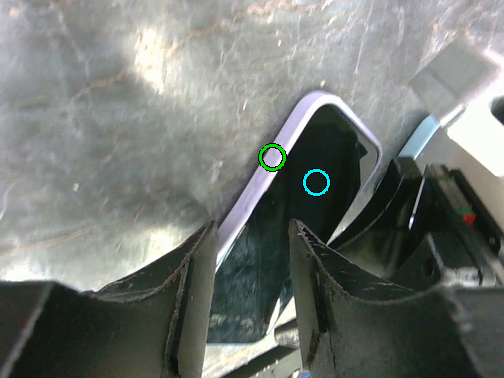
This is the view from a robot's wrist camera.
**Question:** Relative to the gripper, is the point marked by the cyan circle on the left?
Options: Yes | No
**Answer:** No

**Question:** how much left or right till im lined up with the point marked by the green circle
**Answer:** 1 cm right

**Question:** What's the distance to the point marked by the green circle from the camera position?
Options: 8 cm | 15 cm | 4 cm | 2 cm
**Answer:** 15 cm

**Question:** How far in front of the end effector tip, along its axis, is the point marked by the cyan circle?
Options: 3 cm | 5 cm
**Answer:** 3 cm

